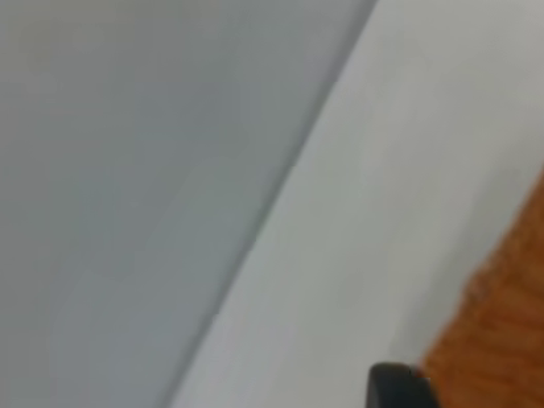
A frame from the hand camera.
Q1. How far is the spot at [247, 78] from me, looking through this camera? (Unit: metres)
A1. The spot at [247, 78] sits 0.800 metres from the camera.

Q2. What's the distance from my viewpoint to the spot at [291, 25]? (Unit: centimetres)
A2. The distance from the camera to the spot at [291, 25] is 81.0 centimetres.

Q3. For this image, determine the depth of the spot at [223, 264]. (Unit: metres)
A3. Relative to the camera, the spot at [223, 264] sits at a depth of 0.876 metres.

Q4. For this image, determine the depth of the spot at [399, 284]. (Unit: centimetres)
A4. The depth of the spot at [399, 284] is 73.0 centimetres.

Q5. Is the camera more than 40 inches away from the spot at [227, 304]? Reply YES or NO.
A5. NO

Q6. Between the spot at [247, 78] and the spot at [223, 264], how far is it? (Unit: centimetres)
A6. The segment joining the spot at [223, 264] and the spot at [247, 78] has a length of 20.6 centimetres.

